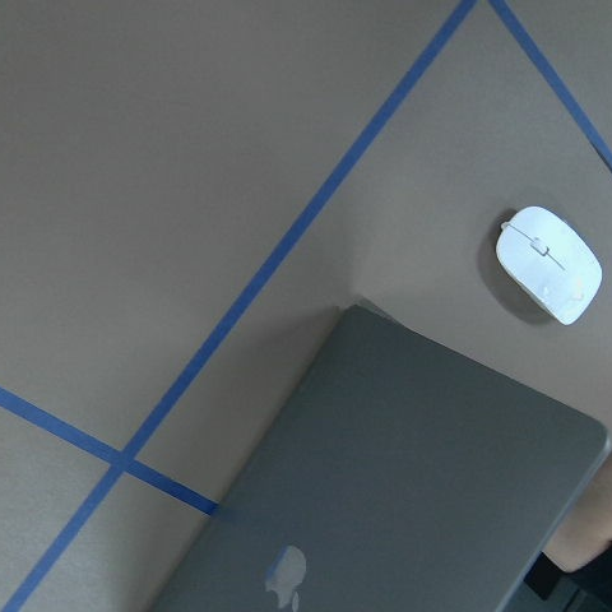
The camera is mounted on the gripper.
[request] Suppose the apple logo @ column 287, row 573 and the mouse @ column 542, row 254 switched positions. On which side of the mouse @ column 542, row 254 would the apple logo @ column 287, row 573 then be, left or right?
[reply] right
[request] Which half of the frame is the better place to drop a tool that must not touch the mouse @ column 542, row 254, left or right?
[reply] left
